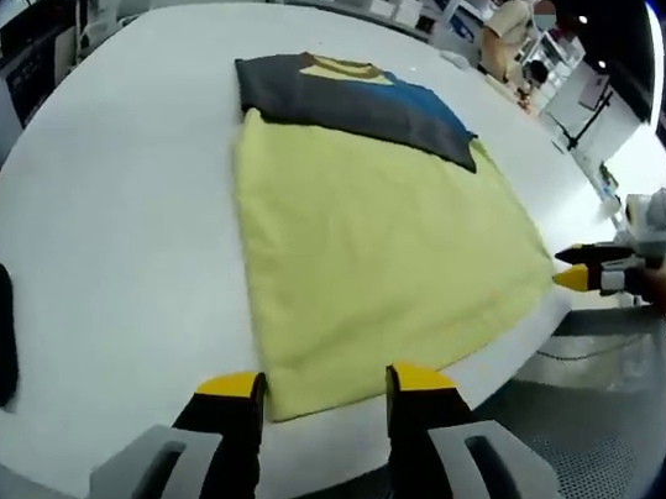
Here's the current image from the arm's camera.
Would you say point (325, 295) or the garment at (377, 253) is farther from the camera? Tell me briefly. The garment at (377, 253), I'd say.
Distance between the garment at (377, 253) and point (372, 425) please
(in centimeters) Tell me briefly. About 11 centimetres, straight-line.
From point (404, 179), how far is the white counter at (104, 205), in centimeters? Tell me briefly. Just about 25 centimetres.
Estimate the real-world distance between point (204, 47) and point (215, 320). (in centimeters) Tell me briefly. I'd say 42 centimetres.
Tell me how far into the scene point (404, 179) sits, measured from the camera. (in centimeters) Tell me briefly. Around 23 centimetres.
